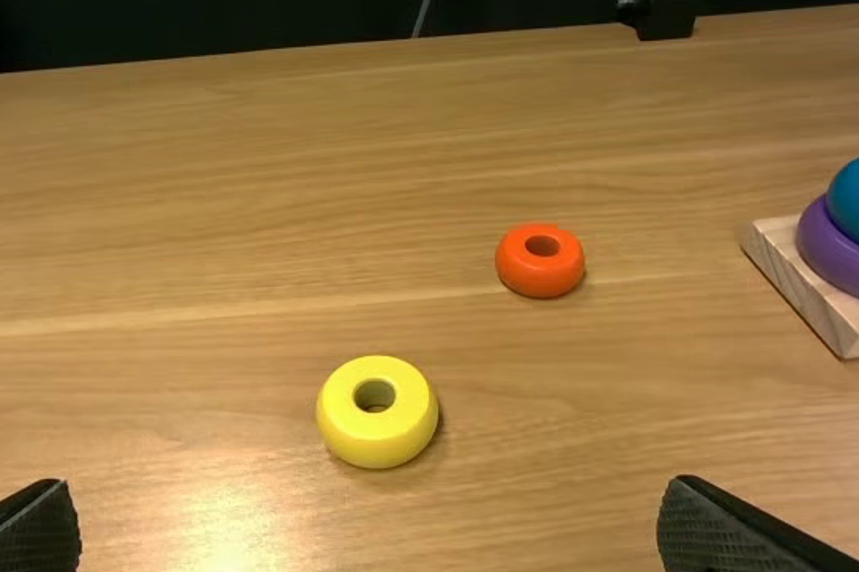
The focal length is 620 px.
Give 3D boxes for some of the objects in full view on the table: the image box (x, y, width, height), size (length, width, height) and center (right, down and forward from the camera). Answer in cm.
- yellow ring: [317, 356, 121, 112], [4.4, 4.3, 2.0], [-2.1, 5.3, 24.3] cm

